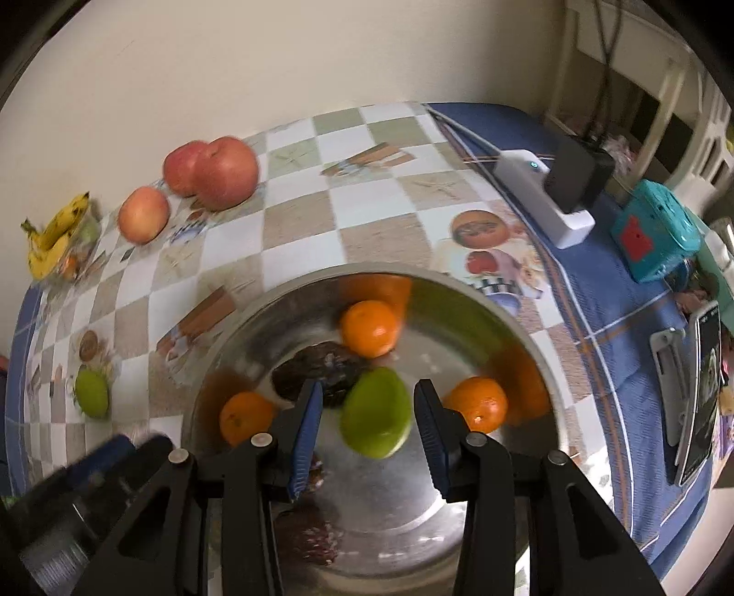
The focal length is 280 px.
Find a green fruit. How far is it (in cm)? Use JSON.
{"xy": [376, 415], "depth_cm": 13.9}
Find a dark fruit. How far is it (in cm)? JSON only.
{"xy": [321, 372], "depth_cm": 15.3}
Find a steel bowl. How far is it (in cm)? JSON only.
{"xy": [413, 493], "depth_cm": 14.8}
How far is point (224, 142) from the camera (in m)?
0.222
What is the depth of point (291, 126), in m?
0.318
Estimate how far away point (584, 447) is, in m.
0.139
